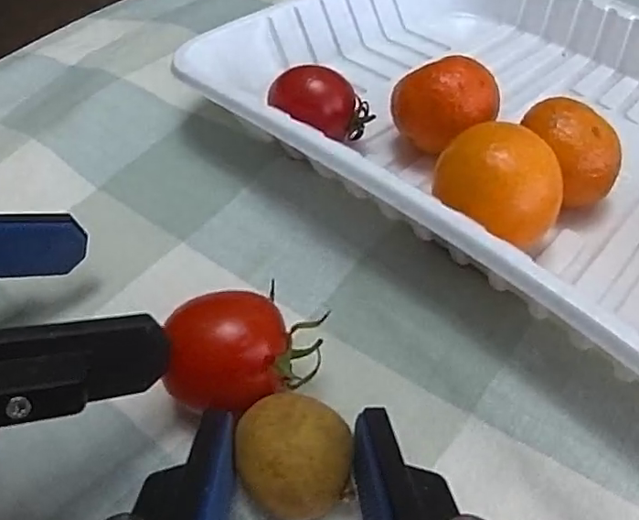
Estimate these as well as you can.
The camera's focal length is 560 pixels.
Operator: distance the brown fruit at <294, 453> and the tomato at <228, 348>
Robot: around 2.9 cm
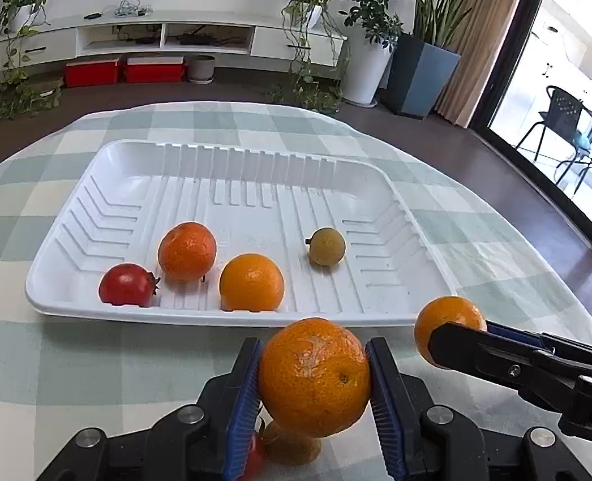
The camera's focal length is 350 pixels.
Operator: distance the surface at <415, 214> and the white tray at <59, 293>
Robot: around 33.0 cm
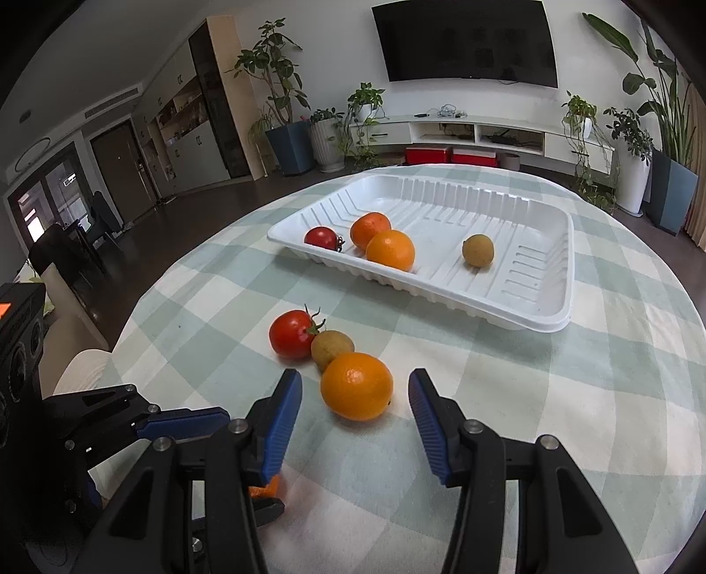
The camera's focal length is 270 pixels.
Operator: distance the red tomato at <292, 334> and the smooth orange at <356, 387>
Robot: around 6.2 cm
